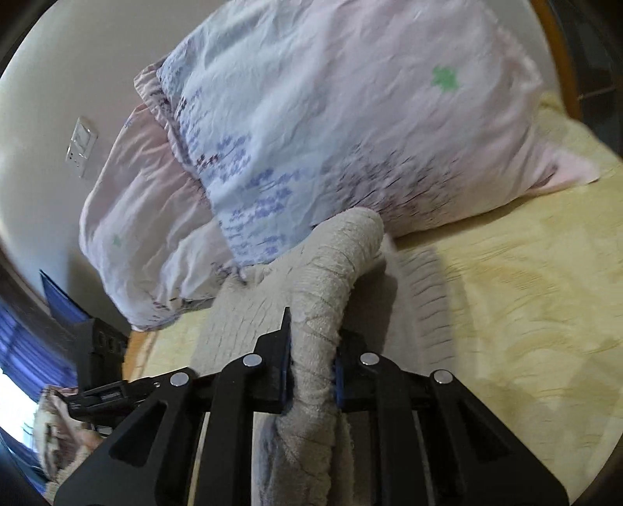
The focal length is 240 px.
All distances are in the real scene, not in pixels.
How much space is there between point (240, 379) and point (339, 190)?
0.548ft

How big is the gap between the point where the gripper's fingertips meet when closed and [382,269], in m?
0.063

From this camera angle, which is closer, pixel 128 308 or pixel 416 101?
pixel 416 101

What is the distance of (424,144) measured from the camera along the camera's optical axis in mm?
153

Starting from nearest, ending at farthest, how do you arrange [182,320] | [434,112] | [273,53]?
[434,112] → [273,53] → [182,320]

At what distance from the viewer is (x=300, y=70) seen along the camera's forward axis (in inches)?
6.11

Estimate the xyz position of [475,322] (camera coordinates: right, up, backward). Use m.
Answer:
(0.120, -0.050, -0.141)

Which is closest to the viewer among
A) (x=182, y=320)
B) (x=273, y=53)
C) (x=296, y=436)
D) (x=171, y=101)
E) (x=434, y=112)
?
(x=296, y=436)

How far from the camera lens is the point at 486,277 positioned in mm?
154

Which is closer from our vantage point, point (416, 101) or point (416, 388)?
point (416, 388)

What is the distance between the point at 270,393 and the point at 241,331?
144 millimetres

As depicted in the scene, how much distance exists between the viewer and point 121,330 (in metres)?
0.828

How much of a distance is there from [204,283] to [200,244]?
0.210 ft

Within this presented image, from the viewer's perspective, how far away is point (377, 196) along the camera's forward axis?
19.1 centimetres

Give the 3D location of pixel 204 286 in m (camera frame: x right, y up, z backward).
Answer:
(-0.170, -0.052, -0.355)

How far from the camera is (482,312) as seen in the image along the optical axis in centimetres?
14.1

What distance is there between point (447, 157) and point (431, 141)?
1.7cm

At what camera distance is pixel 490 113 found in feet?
0.410

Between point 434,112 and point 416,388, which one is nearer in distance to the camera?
point 416,388

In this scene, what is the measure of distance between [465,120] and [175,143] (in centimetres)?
34.1

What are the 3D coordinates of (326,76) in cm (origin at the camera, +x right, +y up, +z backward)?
(1.2, 13.8, -15.1)

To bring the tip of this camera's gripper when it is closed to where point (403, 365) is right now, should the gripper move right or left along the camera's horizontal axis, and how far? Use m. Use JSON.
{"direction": "right", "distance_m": 0.052}

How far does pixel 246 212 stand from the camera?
0.831 ft

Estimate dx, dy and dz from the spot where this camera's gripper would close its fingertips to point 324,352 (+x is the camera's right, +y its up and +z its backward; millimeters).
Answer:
(4, 0, 46)

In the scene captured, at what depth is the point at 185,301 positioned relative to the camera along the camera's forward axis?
1.328 ft

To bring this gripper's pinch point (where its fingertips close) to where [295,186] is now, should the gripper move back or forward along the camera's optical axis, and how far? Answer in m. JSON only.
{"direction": "forward", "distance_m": 0.080}

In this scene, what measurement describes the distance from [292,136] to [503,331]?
8.82 inches
